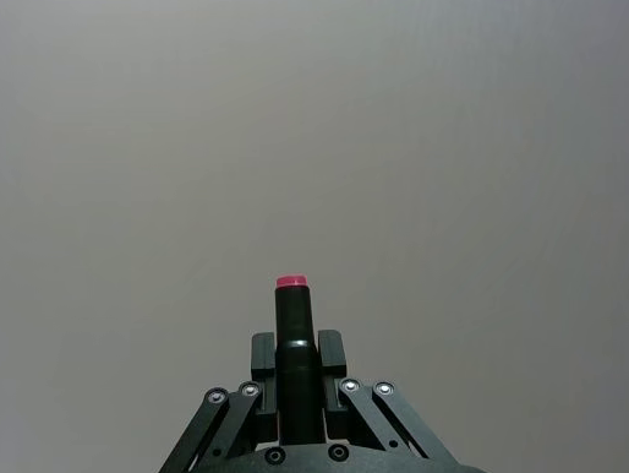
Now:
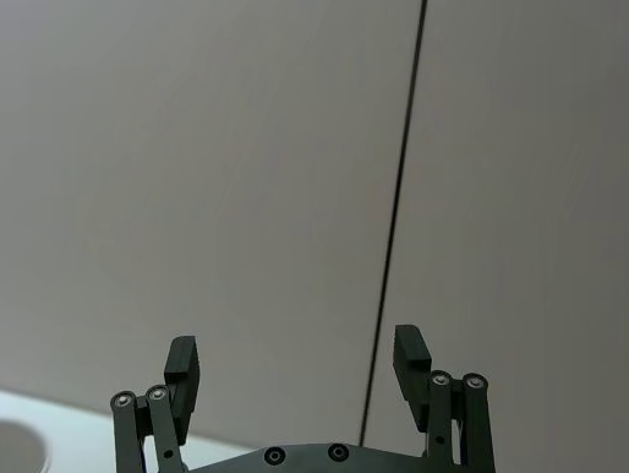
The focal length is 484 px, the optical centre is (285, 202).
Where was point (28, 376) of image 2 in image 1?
out of view
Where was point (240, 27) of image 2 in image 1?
[522, 220]
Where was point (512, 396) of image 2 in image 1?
out of view
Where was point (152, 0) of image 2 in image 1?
[404, 178]
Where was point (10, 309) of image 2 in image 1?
out of view
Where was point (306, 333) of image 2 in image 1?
out of view
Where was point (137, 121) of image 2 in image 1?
[365, 317]
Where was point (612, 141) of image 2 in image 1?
out of view
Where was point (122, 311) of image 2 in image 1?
out of view
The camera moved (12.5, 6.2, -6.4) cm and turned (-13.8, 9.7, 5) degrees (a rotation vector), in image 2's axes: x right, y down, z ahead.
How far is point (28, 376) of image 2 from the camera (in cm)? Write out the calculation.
Match in image 1: out of view, so can't triangulate
Depth by eye ≈ 49.5 cm
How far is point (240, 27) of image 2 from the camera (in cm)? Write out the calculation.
Match in image 1: (522, 220)
Lens distortion: small
With the camera's turn undone = (522, 220) rotated by (13.8, -9.7, -5) degrees = (427, 88)
Parallax in x = 427 - 240 = 187 px
Pixels from centre = 427 - 285 = 142 px
Depth = (focal length * move right - pixels from centre * move ahead) / parallax = (484 * 12.5 - 142 * (-6.4)) / 187 = (6050 - (-908.8)) / 187 = 6958.8 / 187 = 37.2 cm
